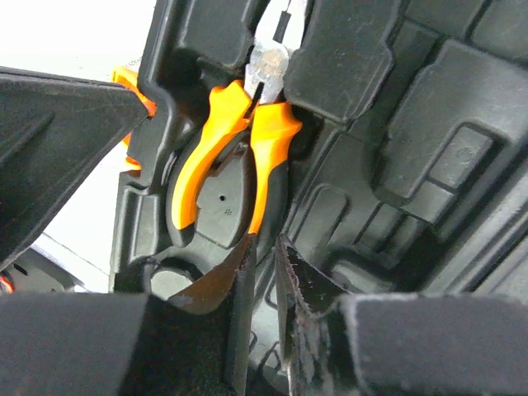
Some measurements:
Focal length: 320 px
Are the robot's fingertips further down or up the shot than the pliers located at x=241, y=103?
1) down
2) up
1
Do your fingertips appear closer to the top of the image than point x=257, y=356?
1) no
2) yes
2
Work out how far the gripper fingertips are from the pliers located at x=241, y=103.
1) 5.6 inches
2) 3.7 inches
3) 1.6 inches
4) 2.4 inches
4
